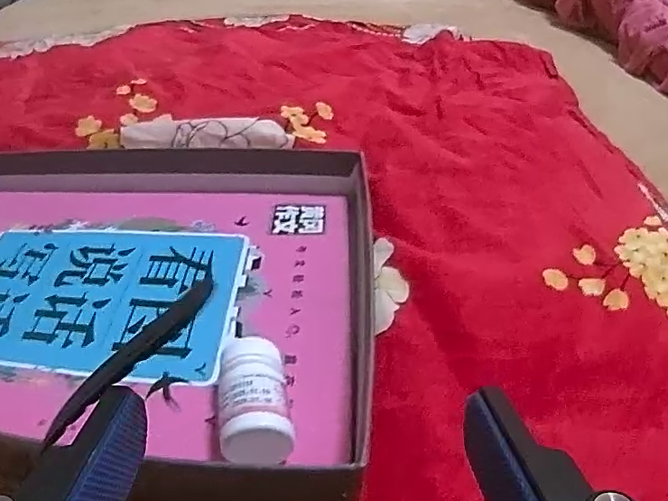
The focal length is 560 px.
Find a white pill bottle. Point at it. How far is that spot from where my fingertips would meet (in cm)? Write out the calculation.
Where the fingertips would meet: at (314, 402), depth: about 12.9 cm
White pill bottle: at (256, 429), depth: about 18.1 cm
Ahead = object depth - fingertip depth = 18.1 - 12.9 = 5.2 cm
Right of the fingertips: about -1.9 cm
Down from the fingertips: about 2.5 cm
Distance = sqrt(ahead^2 + right^2 + down^2) = sqrt(5.2^2 + (-1.9)^2 + 2.5^2) = 6.1 cm
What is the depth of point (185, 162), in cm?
35.5
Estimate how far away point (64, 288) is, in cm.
27.9
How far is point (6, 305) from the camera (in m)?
0.269
